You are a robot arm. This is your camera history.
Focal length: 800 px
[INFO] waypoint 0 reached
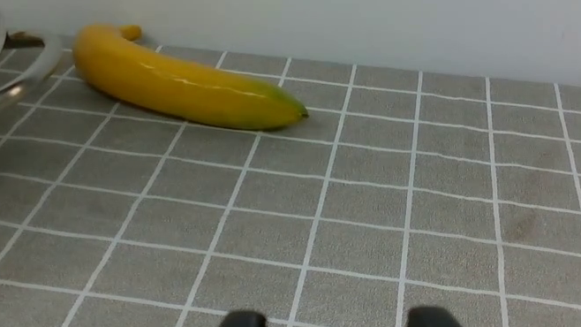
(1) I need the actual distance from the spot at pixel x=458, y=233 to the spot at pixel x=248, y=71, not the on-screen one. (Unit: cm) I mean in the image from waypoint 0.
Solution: 21.7 centimetres
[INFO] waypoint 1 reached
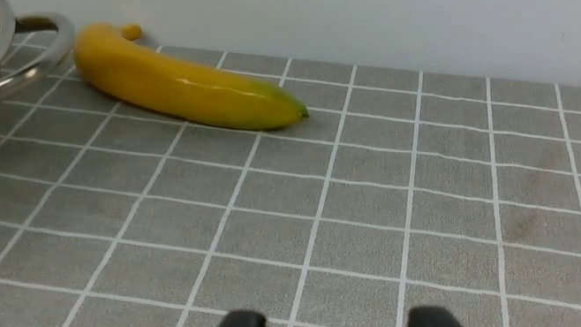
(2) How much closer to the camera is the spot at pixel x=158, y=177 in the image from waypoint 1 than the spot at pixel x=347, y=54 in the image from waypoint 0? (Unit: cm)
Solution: 12.6 centimetres
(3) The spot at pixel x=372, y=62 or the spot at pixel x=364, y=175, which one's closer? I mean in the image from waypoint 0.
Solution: The spot at pixel x=364, y=175
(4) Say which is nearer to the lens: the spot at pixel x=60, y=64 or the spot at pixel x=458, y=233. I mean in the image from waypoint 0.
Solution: The spot at pixel x=458, y=233
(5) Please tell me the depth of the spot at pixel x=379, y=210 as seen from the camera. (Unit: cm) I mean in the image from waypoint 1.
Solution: 41.5 centimetres
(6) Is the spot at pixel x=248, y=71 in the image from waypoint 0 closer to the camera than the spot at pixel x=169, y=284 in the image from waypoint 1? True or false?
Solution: False
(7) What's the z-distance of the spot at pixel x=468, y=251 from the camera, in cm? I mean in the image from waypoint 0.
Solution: 38.6 centimetres
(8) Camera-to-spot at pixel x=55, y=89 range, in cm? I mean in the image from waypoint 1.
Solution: 53.2 centimetres
